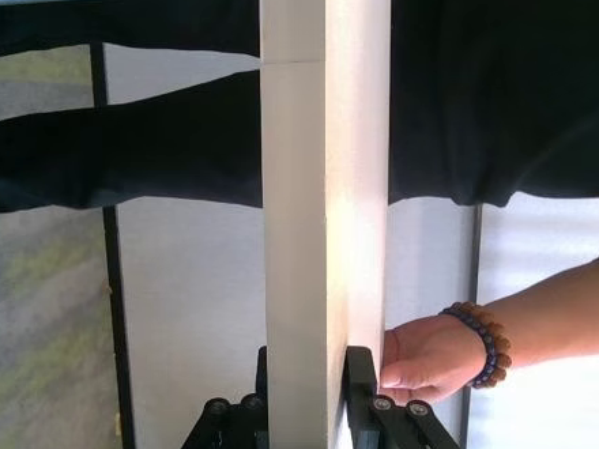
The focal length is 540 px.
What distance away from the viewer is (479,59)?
0.531 meters

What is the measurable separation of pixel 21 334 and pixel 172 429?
0.615 meters

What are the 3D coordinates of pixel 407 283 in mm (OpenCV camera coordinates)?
(270, 148, 1365)

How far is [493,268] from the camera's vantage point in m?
1.303

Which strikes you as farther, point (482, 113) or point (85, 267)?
point (85, 267)

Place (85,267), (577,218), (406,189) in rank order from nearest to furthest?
(406,189)
(577,218)
(85,267)

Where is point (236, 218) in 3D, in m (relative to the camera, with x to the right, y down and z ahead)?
(-0.168, -0.017, 1.415)

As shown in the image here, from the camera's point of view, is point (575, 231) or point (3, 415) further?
point (575, 231)

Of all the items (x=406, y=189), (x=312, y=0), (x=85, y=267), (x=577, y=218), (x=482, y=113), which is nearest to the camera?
(x=312, y=0)

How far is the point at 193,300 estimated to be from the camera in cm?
148.8

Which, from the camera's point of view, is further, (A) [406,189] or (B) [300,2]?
(A) [406,189]

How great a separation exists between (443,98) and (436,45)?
5.4 cm

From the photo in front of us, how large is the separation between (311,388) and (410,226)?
4.047ft

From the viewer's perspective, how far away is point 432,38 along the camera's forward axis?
21.87 inches

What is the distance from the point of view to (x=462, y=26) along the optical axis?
0.531 metres

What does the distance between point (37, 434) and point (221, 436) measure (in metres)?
1.310

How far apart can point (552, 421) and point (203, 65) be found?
49.21 inches

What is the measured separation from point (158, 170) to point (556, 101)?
48.4cm

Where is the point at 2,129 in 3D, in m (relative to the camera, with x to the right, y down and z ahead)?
(-0.445, -0.142, 0.778)

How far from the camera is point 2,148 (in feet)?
2.504

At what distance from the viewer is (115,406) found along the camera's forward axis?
61.79 inches

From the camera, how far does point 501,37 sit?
1.693 ft

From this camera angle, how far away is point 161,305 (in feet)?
4.962
